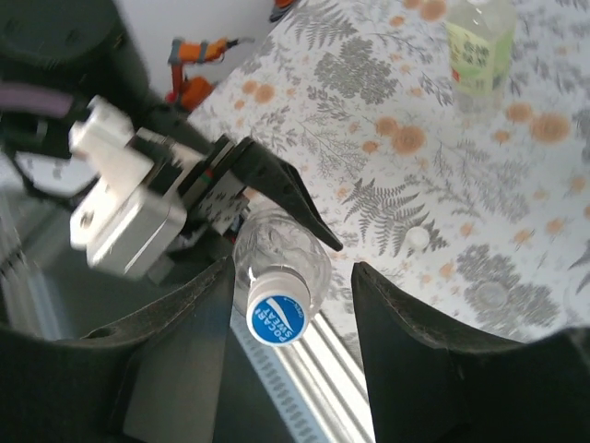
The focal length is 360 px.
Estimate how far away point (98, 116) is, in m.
0.13
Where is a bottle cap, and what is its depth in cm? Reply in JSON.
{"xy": [279, 299], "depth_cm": 16.4}
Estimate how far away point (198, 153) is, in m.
0.24
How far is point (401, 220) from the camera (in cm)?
50.2
